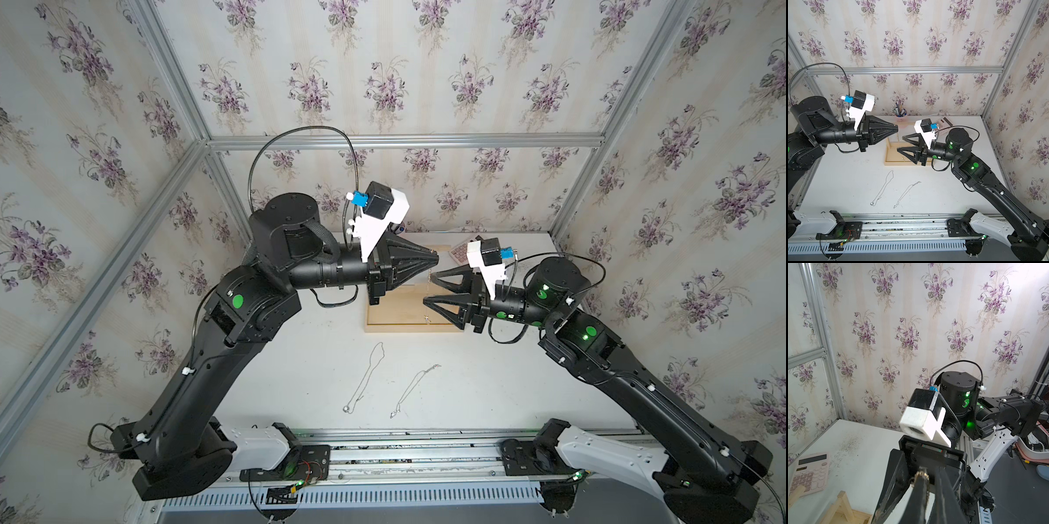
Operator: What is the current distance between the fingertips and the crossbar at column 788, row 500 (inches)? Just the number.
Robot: 16.5
